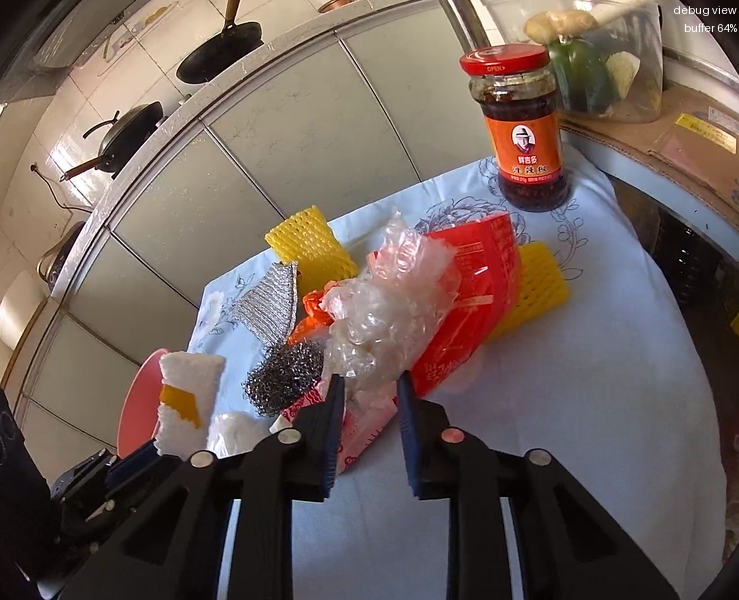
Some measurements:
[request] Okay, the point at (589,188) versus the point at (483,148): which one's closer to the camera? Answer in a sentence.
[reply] It's the point at (589,188).
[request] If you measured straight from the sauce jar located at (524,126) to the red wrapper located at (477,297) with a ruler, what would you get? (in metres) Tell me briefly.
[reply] Close to 0.139 m.
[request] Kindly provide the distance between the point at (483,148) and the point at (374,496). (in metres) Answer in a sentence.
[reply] I'd say 1.008 m.
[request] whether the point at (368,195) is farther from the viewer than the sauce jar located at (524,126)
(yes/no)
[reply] yes
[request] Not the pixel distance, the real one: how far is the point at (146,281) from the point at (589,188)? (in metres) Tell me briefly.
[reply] Somewhere around 0.985 m.
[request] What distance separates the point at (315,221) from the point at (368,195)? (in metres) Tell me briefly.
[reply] Close to 0.606 m.
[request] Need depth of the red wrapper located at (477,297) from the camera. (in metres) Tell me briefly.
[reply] Maybe 0.112 m.
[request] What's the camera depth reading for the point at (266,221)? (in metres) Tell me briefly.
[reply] Depth: 0.743 m.
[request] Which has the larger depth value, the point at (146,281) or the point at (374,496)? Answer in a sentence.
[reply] The point at (146,281), it's more distant.
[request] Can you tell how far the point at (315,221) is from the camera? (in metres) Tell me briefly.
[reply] Depth: 0.250 m.
